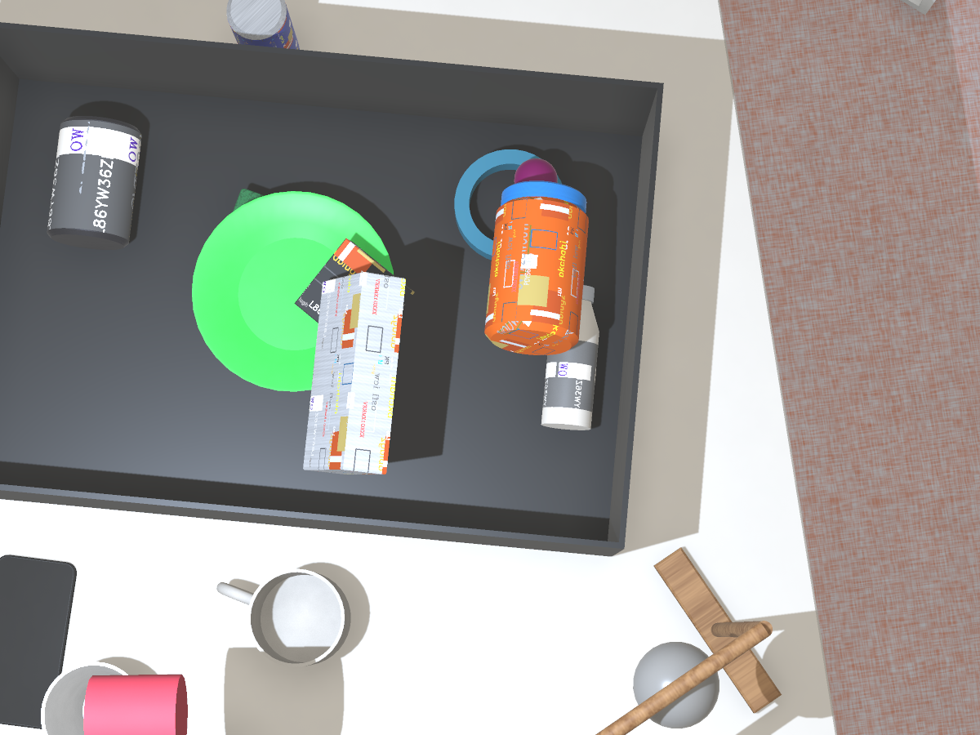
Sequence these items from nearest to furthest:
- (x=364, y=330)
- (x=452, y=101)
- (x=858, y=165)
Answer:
(x=364, y=330)
(x=452, y=101)
(x=858, y=165)

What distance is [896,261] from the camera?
8.605 feet

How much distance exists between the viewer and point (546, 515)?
1821mm

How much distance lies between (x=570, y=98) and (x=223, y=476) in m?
0.468

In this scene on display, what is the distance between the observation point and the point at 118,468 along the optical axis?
182.6cm

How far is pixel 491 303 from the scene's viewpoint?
5.738 ft

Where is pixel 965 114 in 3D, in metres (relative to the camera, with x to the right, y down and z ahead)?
(0.635, -0.337, 2.649)

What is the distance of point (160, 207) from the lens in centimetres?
185.8

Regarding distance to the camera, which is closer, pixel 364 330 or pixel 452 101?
pixel 364 330

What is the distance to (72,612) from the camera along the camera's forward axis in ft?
5.943

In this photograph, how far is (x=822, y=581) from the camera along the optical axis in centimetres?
256.7

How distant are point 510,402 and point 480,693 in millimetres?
267

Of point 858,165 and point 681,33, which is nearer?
point 681,33

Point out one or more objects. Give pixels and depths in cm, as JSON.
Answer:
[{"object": "mug", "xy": [295, 616], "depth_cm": 180.7}, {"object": "jar", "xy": [537, 269], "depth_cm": 173.2}]

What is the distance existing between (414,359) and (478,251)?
11.7cm

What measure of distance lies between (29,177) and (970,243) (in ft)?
4.306

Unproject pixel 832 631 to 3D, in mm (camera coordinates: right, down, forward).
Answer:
(441, 340, 2558)

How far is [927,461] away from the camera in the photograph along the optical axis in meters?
2.588
